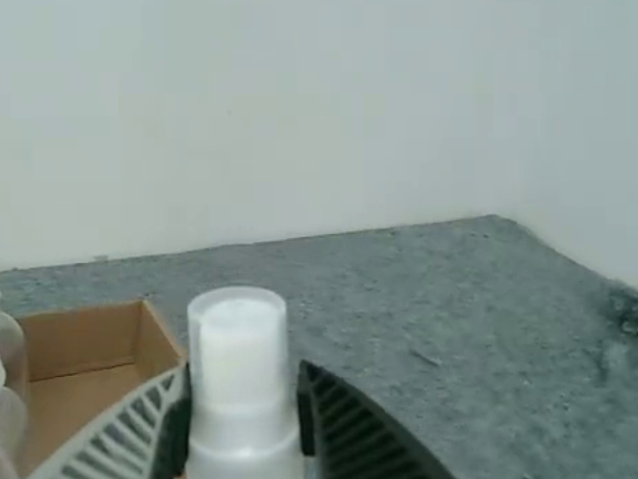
range to the spot at <582, 306>: 64.4 cm
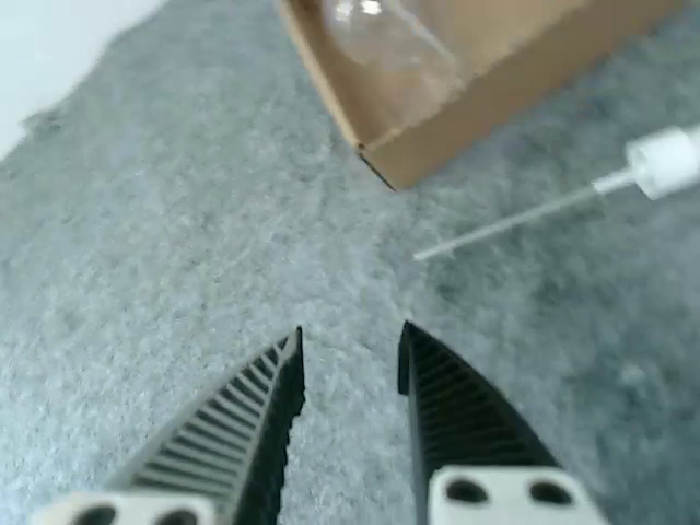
range to the spot at <362, 94>: 28.6 cm
